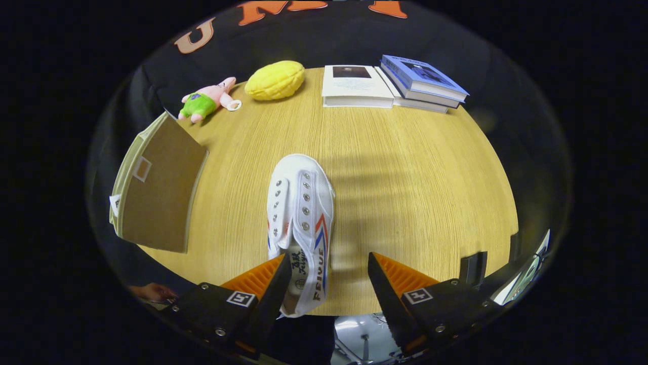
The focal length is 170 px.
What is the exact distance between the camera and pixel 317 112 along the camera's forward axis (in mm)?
341

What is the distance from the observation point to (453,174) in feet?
0.817

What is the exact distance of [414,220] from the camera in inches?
8.74

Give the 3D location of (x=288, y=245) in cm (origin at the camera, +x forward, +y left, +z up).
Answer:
(15.4, 4.0, -6.5)

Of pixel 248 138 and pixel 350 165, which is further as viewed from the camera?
pixel 248 138

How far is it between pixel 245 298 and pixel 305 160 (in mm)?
195

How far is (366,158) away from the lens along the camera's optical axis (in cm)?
27.5

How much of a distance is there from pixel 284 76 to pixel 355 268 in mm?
474

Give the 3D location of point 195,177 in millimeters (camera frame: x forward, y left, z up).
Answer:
(278, 292, 29)

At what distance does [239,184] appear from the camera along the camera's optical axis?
275 millimetres

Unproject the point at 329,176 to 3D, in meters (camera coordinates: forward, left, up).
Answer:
(0.266, -0.002, 0.024)

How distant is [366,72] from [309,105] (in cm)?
24.6

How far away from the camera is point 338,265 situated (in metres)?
0.206

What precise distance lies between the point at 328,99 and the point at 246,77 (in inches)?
23.49

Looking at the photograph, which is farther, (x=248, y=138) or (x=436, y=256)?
(x=248, y=138)

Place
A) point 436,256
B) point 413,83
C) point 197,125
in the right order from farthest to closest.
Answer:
point 197,125
point 413,83
point 436,256

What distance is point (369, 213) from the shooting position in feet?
0.768

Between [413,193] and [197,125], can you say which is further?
[197,125]

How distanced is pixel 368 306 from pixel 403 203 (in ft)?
0.616

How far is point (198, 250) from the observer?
225mm

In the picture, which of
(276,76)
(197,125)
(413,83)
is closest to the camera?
(413,83)

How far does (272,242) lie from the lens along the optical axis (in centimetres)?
15.6

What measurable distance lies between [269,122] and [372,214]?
1.046 ft
